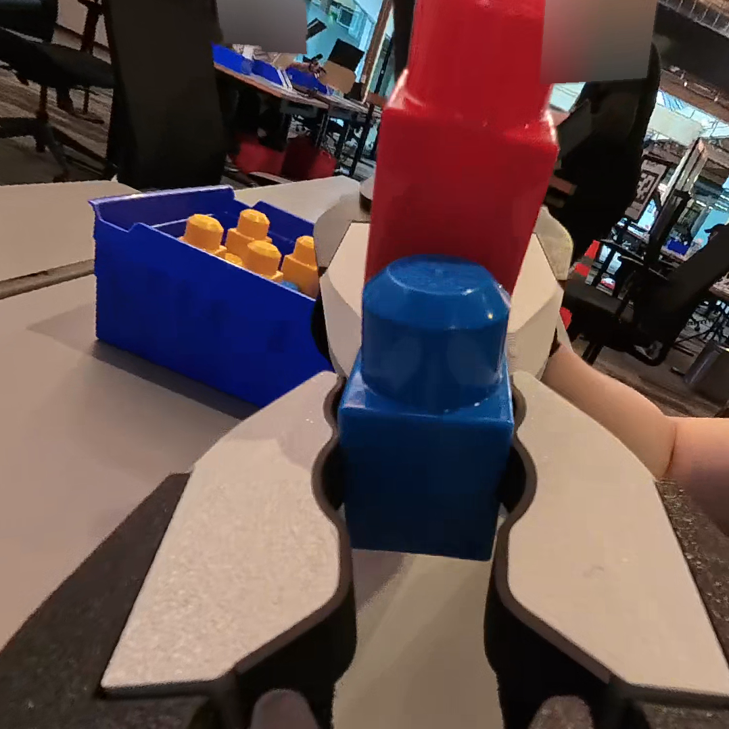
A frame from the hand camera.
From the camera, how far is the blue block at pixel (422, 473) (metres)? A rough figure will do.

The camera is 0.11m from the blue block at pixel (422, 473).

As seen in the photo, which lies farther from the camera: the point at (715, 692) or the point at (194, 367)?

The point at (194, 367) sits farther back.

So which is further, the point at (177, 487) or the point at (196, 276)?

The point at (196, 276) lies farther out.

